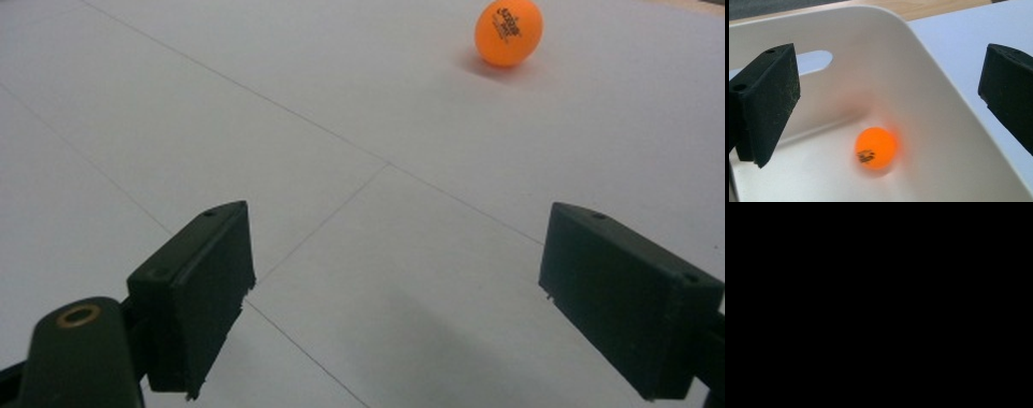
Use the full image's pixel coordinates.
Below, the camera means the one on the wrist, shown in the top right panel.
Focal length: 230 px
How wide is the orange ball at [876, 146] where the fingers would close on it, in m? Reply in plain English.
The orange ball at [876, 146] has a width of 0.039m.
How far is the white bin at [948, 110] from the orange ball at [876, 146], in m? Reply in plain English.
From the white bin at [948, 110] to the orange ball at [876, 146] it is 0.107m.
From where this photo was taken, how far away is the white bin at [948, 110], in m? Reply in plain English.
The white bin at [948, 110] is at a depth of 0.141m.
